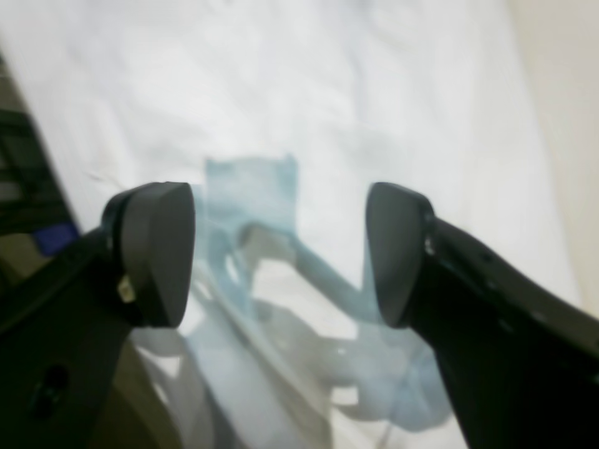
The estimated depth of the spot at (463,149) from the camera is 13.4 cm.
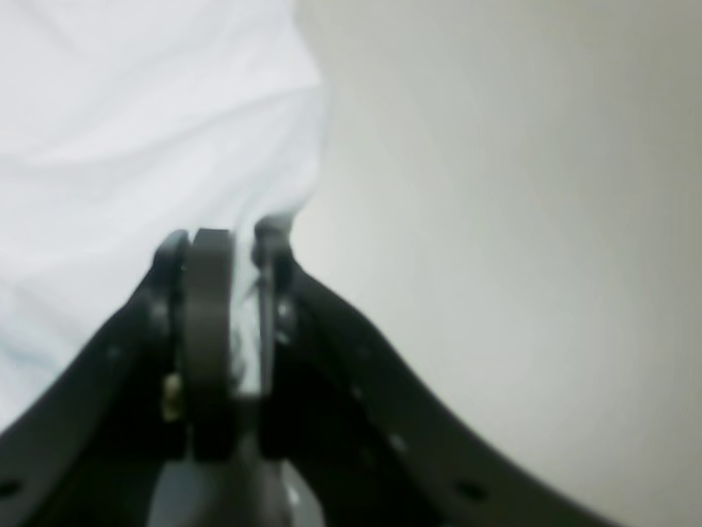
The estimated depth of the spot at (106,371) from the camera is 7.4 cm.
